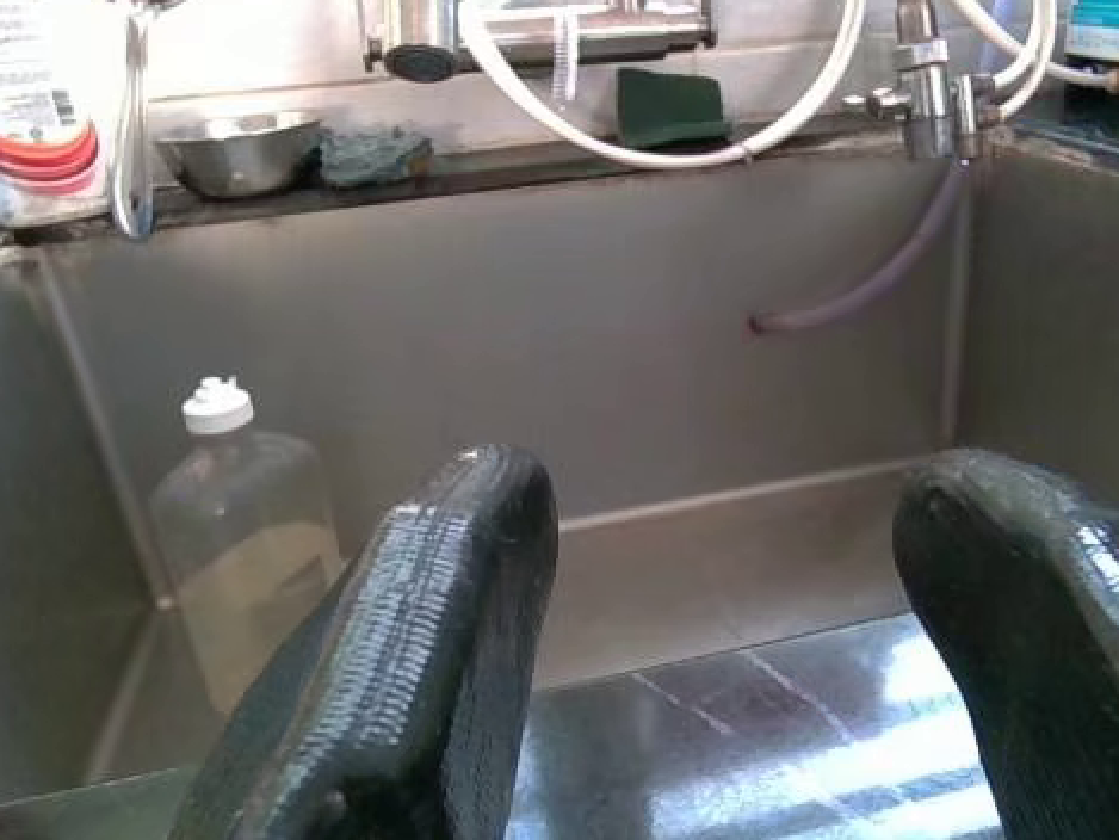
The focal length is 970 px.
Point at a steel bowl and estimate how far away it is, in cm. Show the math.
Pixel: (246, 156)
Opposite edges: (168, 166), (317, 147)
Apparent size = √((317 − 168)² + (166 − 147)²) = 150 px
Actual size ≈ 7.1 cm
Depth = focal length × actual size ÷ apparent size = 970 × 7.1 ÷ 150 = 45.9 cm
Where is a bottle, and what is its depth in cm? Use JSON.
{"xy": [242, 509], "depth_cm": 44.0}
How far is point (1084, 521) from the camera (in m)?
0.074
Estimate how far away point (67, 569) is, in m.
0.444
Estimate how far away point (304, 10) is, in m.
0.501
